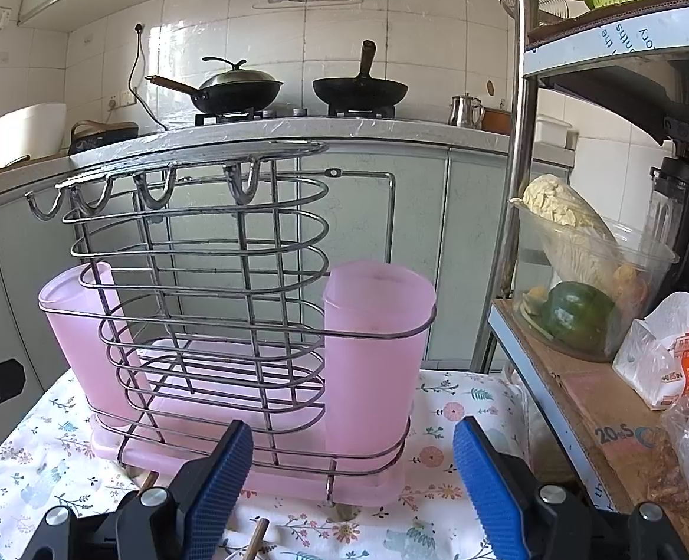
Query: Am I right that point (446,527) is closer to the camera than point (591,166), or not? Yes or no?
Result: yes
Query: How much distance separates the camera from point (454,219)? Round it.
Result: 96 centimetres
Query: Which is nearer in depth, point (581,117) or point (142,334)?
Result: point (581,117)
